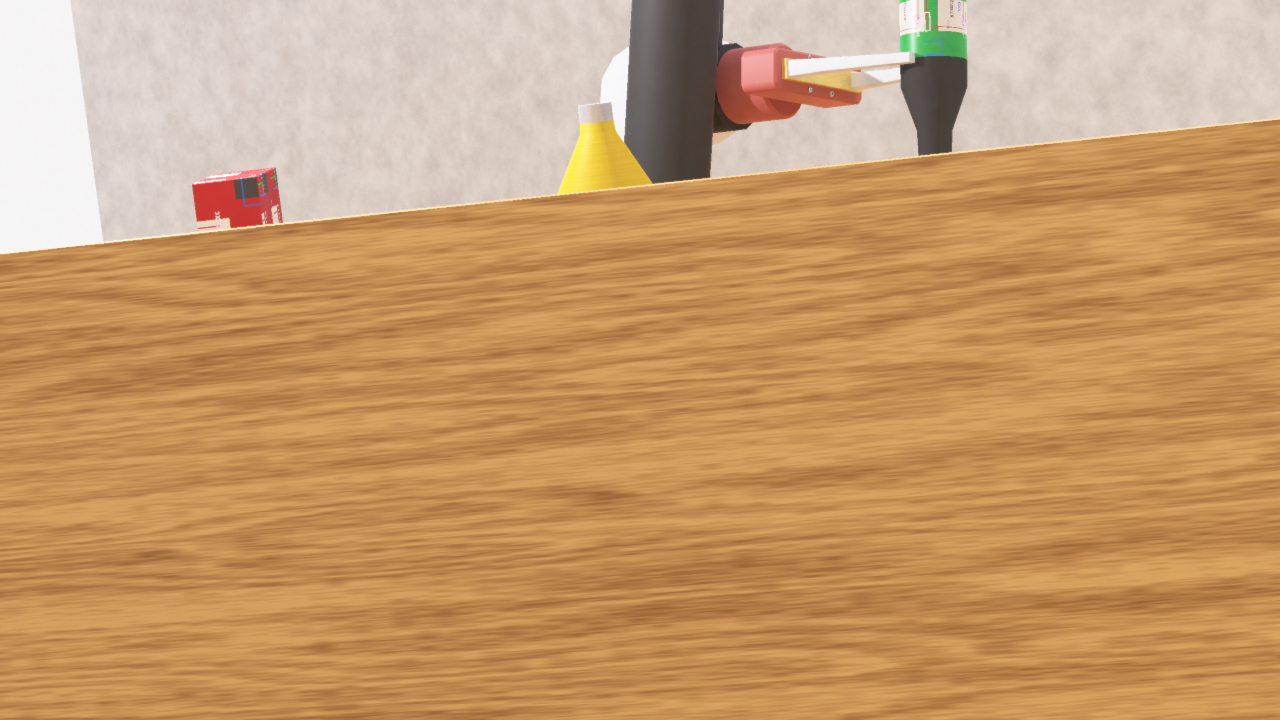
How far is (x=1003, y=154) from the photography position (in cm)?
197.4

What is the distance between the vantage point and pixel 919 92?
8.846 feet

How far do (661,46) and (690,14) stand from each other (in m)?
0.04

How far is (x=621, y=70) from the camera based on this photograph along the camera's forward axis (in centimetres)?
286.0

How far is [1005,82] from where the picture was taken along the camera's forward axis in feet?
19.33

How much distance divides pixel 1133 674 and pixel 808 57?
36.89 inches

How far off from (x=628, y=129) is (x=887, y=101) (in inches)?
131.19

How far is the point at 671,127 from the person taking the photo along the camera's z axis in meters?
2.80

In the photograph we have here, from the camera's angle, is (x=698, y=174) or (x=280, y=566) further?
(x=698, y=174)

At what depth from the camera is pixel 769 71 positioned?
2749mm

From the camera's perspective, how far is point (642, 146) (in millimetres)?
2807

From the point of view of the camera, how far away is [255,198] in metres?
2.65

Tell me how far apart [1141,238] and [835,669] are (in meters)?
0.35

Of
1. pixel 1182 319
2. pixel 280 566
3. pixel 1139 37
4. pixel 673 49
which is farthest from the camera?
pixel 1139 37

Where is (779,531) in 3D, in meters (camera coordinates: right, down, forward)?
(0.094, 0.115, 2.041)

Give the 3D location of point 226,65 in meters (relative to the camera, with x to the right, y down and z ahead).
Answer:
(-1.023, -0.728, 7.521)

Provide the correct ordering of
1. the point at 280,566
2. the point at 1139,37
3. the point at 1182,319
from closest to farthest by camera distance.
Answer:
the point at 1182,319 → the point at 280,566 → the point at 1139,37

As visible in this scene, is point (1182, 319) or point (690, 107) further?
point (690, 107)

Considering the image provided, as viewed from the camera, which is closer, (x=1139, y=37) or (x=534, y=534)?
(x=534, y=534)

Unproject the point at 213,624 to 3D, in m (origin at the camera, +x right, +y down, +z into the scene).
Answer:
(-0.301, 0.186, 2.144)

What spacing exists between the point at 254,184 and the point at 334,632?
0.64 metres

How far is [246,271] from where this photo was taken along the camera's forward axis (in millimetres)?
2103

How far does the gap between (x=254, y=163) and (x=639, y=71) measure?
4806mm
